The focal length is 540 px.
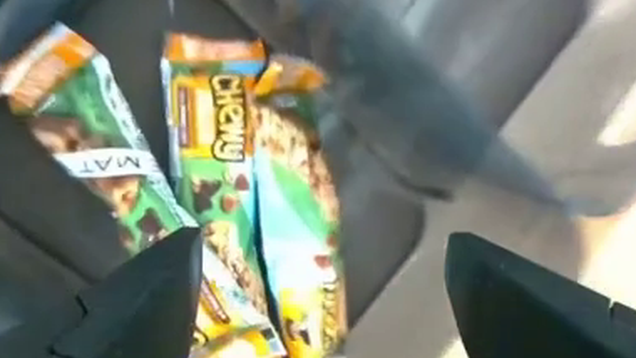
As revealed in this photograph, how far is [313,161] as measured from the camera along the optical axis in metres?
0.20

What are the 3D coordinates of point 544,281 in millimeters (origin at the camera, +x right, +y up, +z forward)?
(34, -15, 84)

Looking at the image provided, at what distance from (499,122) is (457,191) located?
0.04 m

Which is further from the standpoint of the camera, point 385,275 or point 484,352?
point 385,275

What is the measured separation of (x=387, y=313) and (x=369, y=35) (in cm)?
12.8

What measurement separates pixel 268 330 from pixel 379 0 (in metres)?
0.15

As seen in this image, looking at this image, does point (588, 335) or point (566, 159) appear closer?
point (588, 335)

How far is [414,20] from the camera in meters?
0.24

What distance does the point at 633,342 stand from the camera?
0.219 ft

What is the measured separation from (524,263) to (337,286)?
12.9 centimetres

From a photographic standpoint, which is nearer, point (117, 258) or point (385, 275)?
point (117, 258)

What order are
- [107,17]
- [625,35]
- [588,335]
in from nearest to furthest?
[588,335]
[107,17]
[625,35]

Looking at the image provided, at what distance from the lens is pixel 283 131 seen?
0.20 m

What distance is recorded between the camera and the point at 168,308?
82 mm

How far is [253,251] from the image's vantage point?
204mm

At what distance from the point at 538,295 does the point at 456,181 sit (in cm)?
18.7

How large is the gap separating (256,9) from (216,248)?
96 mm

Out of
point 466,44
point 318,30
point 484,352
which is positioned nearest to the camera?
point 484,352

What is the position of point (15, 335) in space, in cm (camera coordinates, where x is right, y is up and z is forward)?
(-3.6, -1.8, 6.2)

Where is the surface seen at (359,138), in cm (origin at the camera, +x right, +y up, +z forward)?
(1.8, 1.8, 24.0)

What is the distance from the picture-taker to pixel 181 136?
0.20 meters

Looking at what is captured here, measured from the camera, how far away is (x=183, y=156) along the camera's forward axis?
19.8 cm

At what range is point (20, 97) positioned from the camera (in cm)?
17.8
